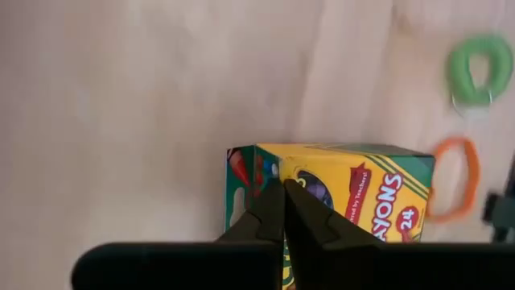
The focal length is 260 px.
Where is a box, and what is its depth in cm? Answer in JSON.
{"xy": [368, 180], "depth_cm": 11.9}
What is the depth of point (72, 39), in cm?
10.8
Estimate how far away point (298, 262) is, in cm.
7.8
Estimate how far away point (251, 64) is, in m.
0.132
